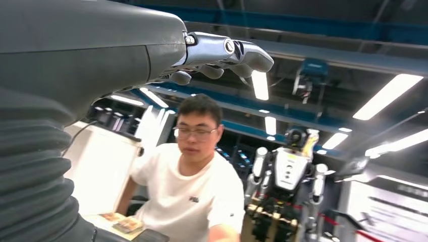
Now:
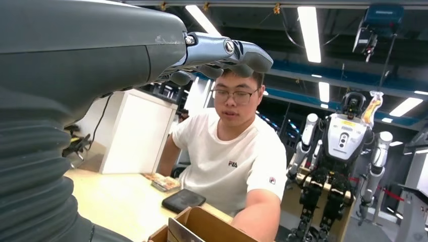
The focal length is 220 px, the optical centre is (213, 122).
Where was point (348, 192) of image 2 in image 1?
[293, 221]
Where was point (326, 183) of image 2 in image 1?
[275, 213]
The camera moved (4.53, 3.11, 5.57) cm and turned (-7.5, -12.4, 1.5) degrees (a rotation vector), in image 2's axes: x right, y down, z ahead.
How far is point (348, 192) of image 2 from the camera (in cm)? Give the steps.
Same point in image 1: (293, 221)
Lens distortion: small
With the camera's turn undone = (293, 221) rotated by (7.5, 12.4, -1.5) degrees = (349, 194)
Shift in y = 194 - 192 = 2 px, too small to triangulate
Estimated depth ≈ 186.3 cm
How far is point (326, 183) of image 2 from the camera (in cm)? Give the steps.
Same point in image 1: (275, 213)
Lens distortion: small
With the camera's turn undone = (275, 213) rotated by (7.5, 12.4, -1.5) degrees = (329, 185)
Shift in x = 329 - 326 = 3 px, too small to triangulate
Estimated depth ≈ 192.0 cm
